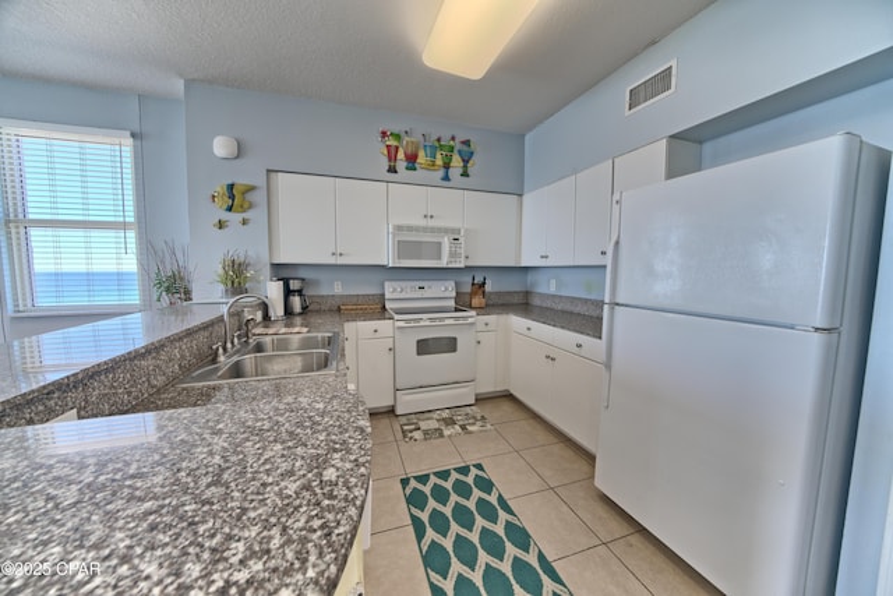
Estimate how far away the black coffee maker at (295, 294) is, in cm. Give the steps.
Endpoints: (295, 277), (298, 314)
Physical size ≈ 31.9 cm
Size in pixels = sqrt((298 - 295)^2 + (314 - 277)^2) = 37 px
Focal length ≈ 330 px
Distance from the camera = focal length * physical size / size in pixels = 330 * 31.9 / 37 = 284.5 cm
